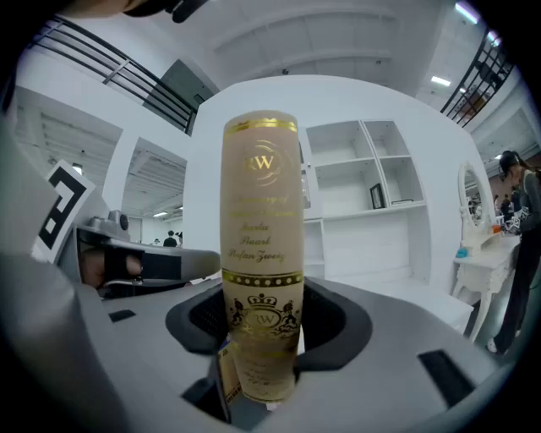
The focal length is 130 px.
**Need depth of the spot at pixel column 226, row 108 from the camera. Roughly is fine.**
1569 mm

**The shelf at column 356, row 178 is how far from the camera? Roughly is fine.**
858 mm

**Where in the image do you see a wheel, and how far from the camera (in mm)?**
Wheel not visible

